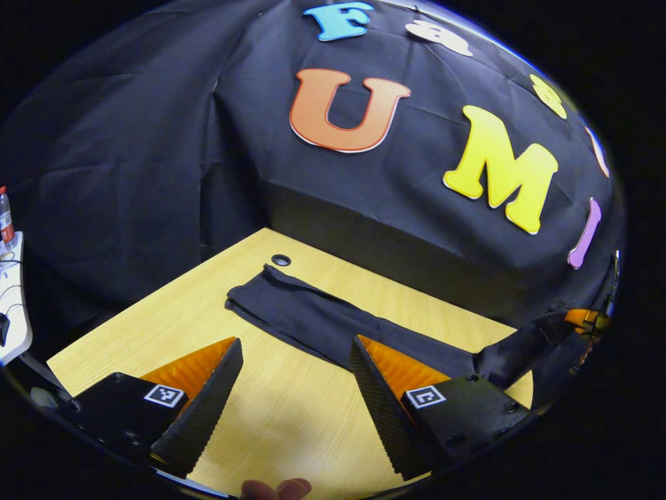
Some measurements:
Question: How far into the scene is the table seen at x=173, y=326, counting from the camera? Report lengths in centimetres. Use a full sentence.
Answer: As far as I can tell, the table seen at x=173, y=326 is 31.6 centimetres from the camera.

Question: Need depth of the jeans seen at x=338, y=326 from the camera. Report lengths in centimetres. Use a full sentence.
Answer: The range from the camera to the jeans seen at x=338, y=326 is 40.4 centimetres.

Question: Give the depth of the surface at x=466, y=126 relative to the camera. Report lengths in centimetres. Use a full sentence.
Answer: The surface at x=466, y=126 lies at roughly 38.9 centimetres from the camera.

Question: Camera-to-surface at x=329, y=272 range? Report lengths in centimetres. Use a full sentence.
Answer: The surface at x=329, y=272 is at a depth of 60.7 centimetres.

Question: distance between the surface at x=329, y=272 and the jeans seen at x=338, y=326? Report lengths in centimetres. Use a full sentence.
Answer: In the real scene, the surface at x=329, y=272 and the jeans seen at x=338, y=326 are separated by 22.7 centimetres, point to point.

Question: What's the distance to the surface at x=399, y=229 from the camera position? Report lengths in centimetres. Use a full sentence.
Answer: The photo places the surface at x=399, y=229 at a depth of 54.0 centimetres.

